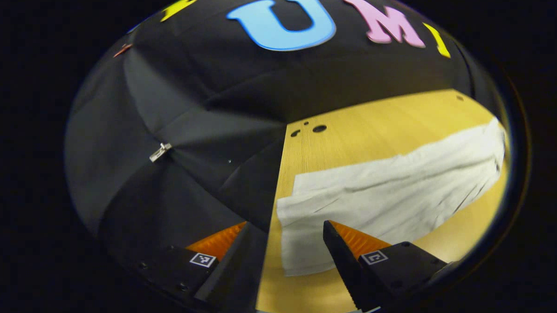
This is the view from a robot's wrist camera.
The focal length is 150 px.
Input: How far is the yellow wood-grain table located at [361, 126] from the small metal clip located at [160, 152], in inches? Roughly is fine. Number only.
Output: 29
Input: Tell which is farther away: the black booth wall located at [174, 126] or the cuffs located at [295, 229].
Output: black booth wall
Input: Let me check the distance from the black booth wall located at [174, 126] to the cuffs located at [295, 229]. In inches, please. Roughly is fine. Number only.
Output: 23
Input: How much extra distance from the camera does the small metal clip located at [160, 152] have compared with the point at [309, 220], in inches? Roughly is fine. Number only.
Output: 8
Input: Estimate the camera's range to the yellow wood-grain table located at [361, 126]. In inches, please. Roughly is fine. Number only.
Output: 18
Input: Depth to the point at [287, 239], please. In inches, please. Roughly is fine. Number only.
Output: 9
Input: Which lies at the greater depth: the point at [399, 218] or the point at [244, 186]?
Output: point at [244, 186]
